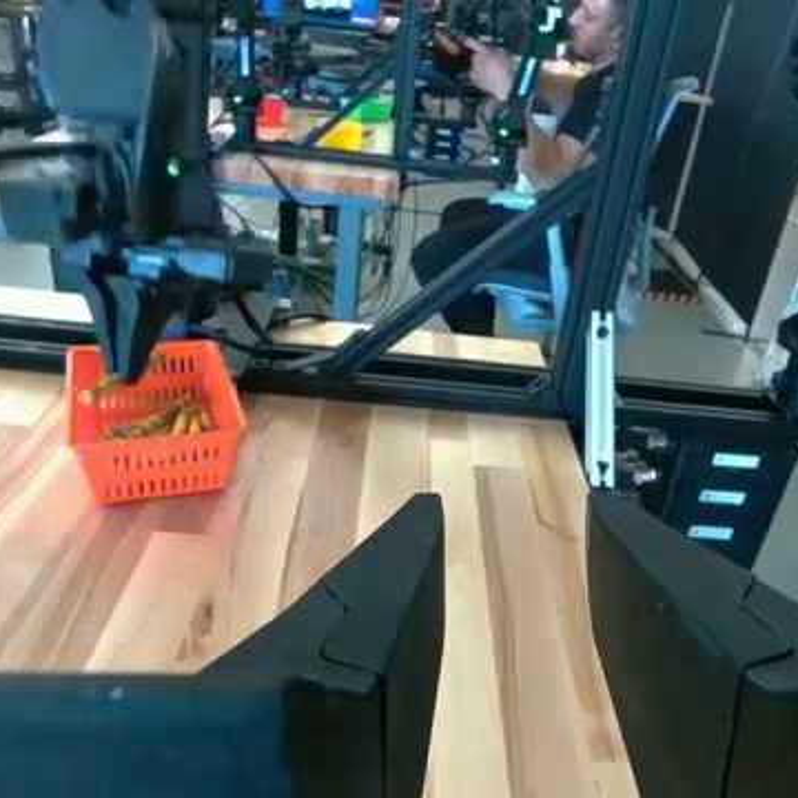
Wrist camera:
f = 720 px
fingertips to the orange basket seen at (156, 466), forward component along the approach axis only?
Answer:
347 millimeters.
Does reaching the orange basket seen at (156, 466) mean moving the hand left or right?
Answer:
Looks like left.
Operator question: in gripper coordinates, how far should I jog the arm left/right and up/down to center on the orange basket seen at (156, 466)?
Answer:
Move the gripper 215 millimeters left and 150 millimeters down.
